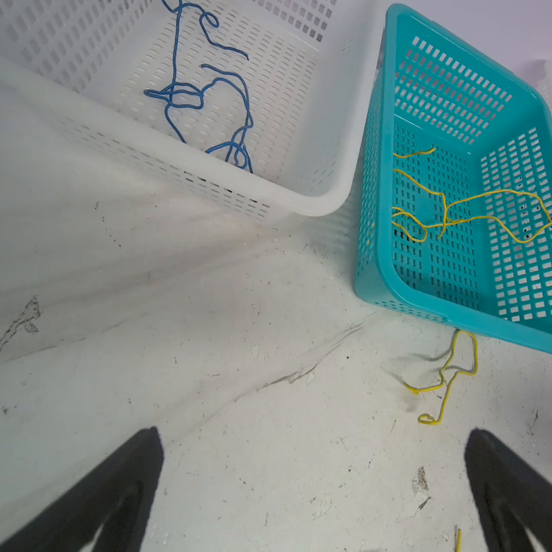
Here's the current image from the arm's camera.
Input: Suppose the white basket at (x=81, y=54) and a cup placed at the exact middle of the image trade positions. Which way does the cup travel, right or left?
Output: Left.
Input: When the white basket at (x=81, y=54) is dragged toward the photo's centre, which side of it trails, right or left?
Output: Left.
Input: If the camera pans left, will the teal basket at (x=477, y=282) drift toward the middle of the frame?
Output: No.
